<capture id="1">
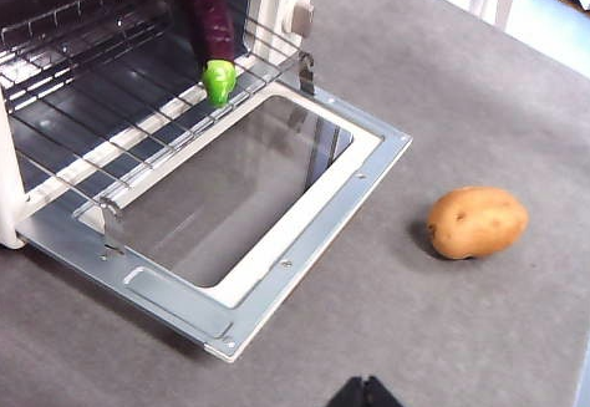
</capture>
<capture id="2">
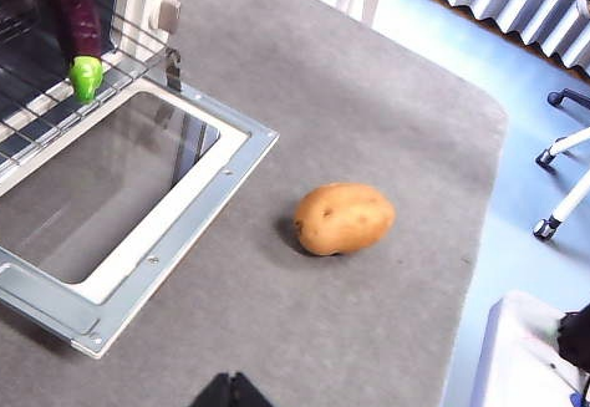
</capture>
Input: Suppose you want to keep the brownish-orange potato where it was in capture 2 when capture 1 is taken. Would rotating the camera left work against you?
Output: Yes
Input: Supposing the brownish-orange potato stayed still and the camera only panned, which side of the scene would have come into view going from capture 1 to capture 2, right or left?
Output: Right
